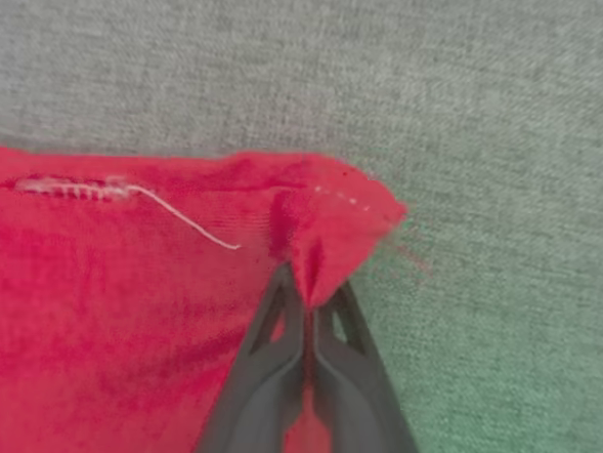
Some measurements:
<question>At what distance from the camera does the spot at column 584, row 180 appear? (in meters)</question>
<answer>Approximately 0.113 meters.</answer>
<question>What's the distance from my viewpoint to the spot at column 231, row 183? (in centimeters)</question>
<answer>It's roughly 10.5 centimeters from the lens.</answer>
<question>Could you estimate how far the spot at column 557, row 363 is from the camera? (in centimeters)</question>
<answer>Approximately 11.2 centimeters.</answer>
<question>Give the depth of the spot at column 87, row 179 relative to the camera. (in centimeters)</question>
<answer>I'd say 10.7 centimeters.</answer>
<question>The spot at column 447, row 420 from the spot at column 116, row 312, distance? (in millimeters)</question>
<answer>Straight line: 74 millimeters.</answer>
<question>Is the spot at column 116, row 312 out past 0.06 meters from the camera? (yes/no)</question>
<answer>yes</answer>
